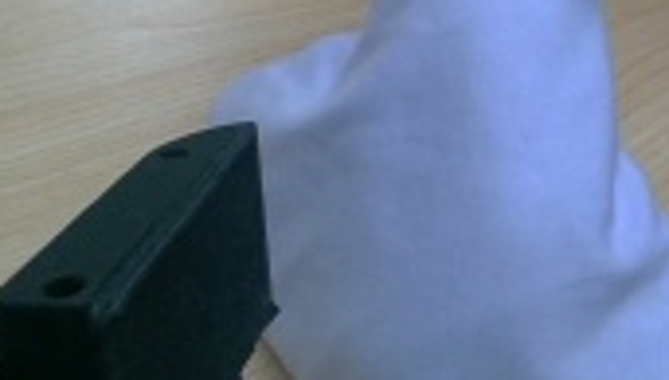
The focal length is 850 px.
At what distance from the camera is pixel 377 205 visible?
0.181 m

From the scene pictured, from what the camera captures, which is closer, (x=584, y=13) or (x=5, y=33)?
(x=584, y=13)

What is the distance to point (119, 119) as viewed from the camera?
0.873 feet

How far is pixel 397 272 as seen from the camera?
0.576 ft

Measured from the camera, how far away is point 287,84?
0.232m

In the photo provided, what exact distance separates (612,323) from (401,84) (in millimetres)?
67

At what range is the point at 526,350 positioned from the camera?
0.162 meters

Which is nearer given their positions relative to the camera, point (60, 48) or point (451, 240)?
point (451, 240)

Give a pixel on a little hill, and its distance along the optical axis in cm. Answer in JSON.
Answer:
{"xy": [494, 221], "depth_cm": 16.6}

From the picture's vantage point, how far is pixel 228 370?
0.300 feet

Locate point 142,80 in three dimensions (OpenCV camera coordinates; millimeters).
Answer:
(-58, -35, 280)

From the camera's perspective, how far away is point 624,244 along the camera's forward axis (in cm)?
16.6

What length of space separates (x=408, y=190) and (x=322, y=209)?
0.025 m

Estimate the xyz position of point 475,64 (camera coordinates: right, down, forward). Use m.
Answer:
(0.030, -0.026, 0.175)

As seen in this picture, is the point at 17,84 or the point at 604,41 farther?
the point at 17,84

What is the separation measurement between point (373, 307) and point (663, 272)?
0.061 meters

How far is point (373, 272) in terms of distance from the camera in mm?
180

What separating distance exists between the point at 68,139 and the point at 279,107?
0.071 metres
